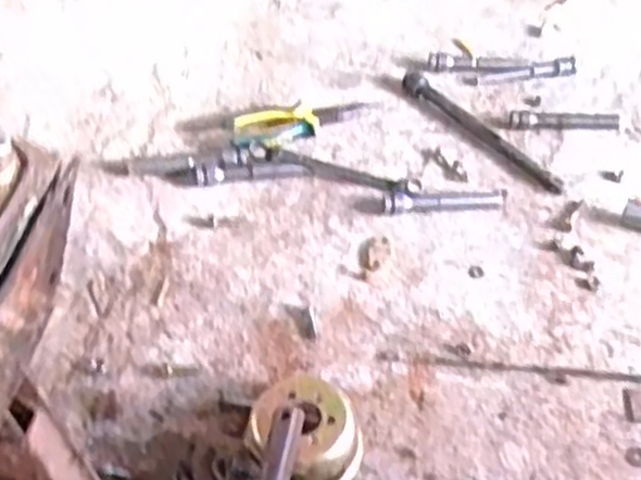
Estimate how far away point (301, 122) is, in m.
0.895
